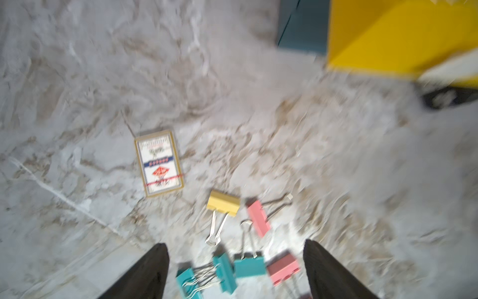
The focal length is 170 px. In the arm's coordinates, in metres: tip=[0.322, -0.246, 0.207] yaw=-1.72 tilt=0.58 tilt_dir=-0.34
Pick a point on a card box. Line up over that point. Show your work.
Card box: pixel (159, 162)
Where the gripper would land: (223, 200)
Offset right in the image ≈ -0.101 m
Offset up in the image ≈ 0.057 m
Image right, in the arm's axes = (cos(yaw), sin(yaw)) = (cos(-1.72), sin(-1.72)) = (-0.149, -0.989)
Image up, in the arm's axes = (-sin(yaw), cos(yaw)) = (0.989, -0.149)
Move = offset right * image right + offset up * image up = -0.101 * (-0.149, -0.989) + 0.057 * (0.989, -0.149) = (0.071, 0.091) m
Goal = tip + move = (0.322, -0.246) + (0.071, 0.091) = (0.393, -0.155) m
Length of the move = sqrt(0.071^2 + 0.091^2) = 0.115 m
Already lined up (within 0.02 m)? 0.115 >= 0.02, so no
